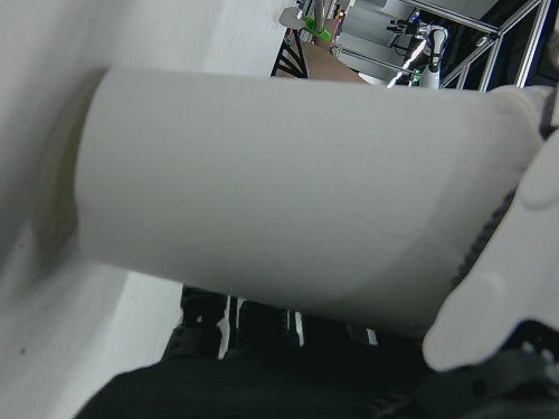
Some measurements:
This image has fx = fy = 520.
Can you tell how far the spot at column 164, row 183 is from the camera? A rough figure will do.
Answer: 117 mm
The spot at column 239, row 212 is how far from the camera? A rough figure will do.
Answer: 115 mm
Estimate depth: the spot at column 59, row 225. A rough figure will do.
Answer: 148 mm
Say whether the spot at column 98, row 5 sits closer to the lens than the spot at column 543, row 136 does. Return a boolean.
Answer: false
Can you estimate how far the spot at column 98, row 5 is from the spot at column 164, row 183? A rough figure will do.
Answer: 49 mm
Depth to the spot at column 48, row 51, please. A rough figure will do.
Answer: 112 mm
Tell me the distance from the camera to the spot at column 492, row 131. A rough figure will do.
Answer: 107 mm
